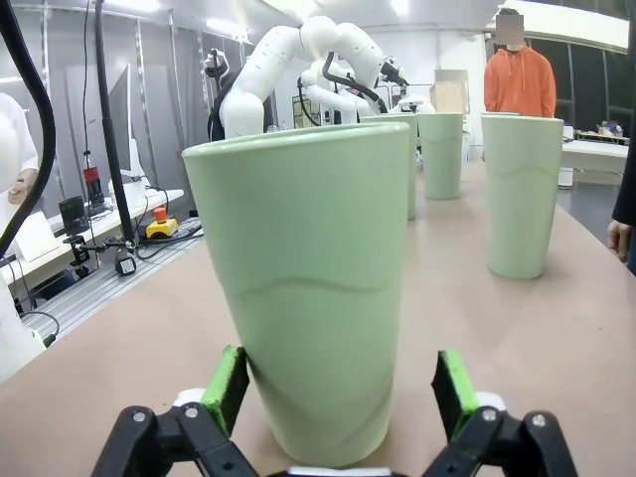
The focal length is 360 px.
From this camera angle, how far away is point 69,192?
2.70m

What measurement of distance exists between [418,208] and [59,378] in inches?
22.96

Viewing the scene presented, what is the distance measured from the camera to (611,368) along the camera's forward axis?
19.0 centimetres

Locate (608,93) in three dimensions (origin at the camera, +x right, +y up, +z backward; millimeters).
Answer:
(4670, 2495, -3971)

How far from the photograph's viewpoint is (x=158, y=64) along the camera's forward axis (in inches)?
134.53

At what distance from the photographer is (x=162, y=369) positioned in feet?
0.86

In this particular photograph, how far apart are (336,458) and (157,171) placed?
4.06 m

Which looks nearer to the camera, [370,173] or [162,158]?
[370,173]

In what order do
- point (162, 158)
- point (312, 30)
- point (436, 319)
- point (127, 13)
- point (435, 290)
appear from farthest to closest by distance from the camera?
point (162, 158) > point (127, 13) > point (312, 30) > point (435, 290) > point (436, 319)

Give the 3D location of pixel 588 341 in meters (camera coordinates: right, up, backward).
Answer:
(0.219, -0.074, -0.224)

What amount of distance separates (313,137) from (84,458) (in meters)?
0.24

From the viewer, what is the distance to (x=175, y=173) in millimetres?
3941

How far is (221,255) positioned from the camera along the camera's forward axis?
0.12 m

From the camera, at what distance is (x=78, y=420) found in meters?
0.20

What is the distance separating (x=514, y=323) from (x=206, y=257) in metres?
0.40

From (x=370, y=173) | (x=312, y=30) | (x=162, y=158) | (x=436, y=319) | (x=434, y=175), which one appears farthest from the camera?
(x=162, y=158)

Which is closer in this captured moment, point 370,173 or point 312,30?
point 370,173

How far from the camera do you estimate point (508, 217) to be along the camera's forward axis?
0.32 meters

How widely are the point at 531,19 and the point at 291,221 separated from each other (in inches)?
233.96

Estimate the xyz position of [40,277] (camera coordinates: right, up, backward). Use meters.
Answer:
(-0.704, -0.072, -0.714)

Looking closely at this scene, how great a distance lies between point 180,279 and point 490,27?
5.99 metres

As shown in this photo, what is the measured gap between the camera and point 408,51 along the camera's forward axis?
201.40 inches
